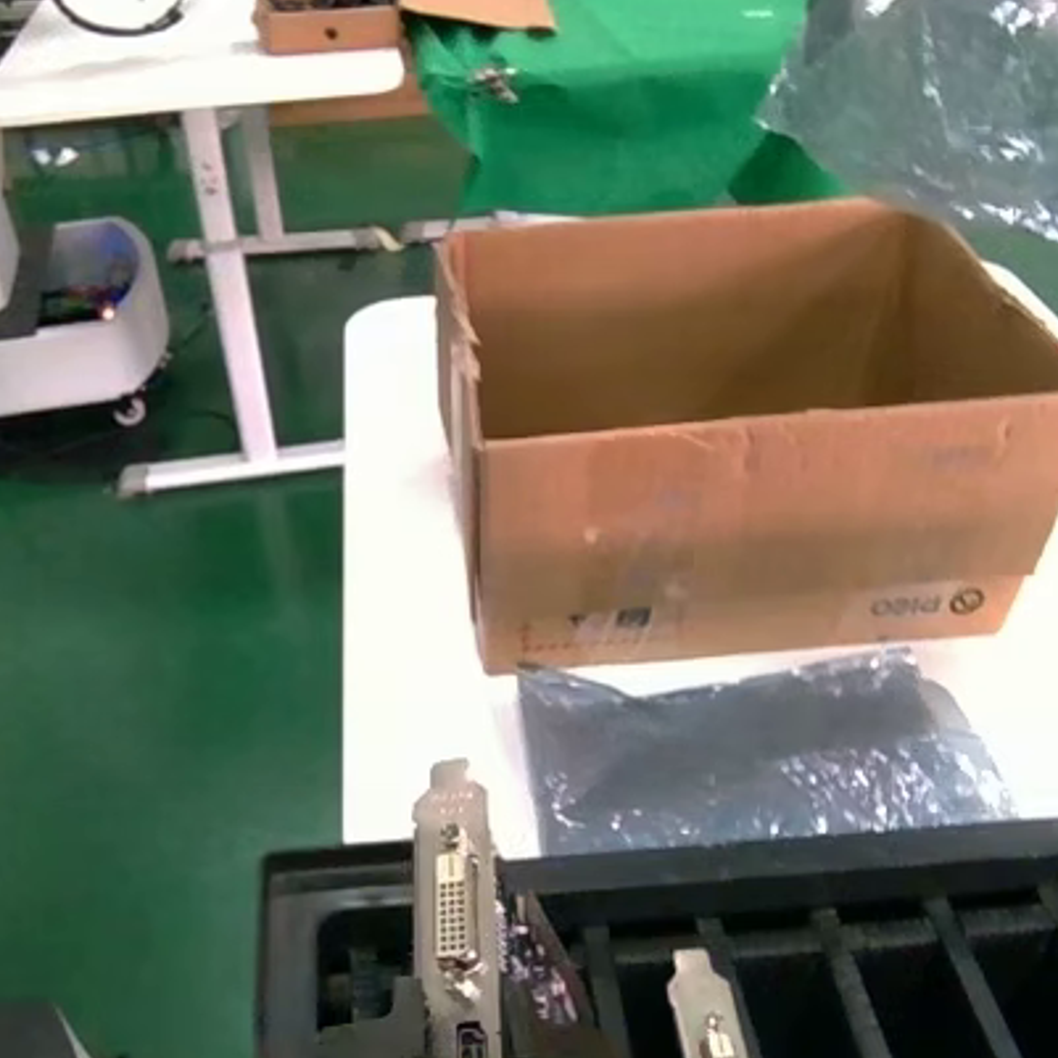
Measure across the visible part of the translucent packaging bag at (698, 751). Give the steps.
Physical size ~ 22.4 cm
Edges: (532, 762), (974, 733)
Size in pixels = sqrt((974 - 532)**2 + (762 - 733)**2) = 443 px
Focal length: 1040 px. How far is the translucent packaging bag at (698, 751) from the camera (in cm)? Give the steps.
Depth = focal length * physical size / size in pixels = 1040 * 22.4 / 443 = 52.6 cm
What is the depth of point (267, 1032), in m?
0.308
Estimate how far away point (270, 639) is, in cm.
164.2
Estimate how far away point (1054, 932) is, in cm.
34.8
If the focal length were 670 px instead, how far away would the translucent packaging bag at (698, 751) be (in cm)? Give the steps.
Depth = focal length * physical size / size in pixels = 670 * 22.4 / 443 = 33.9 cm
